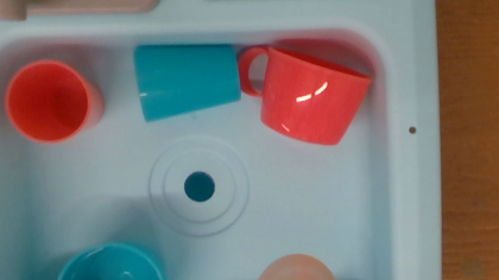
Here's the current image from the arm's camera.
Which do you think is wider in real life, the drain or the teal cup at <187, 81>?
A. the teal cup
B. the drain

A

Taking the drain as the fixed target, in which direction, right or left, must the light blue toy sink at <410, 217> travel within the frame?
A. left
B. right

A

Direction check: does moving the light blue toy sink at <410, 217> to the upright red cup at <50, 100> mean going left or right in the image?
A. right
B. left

B

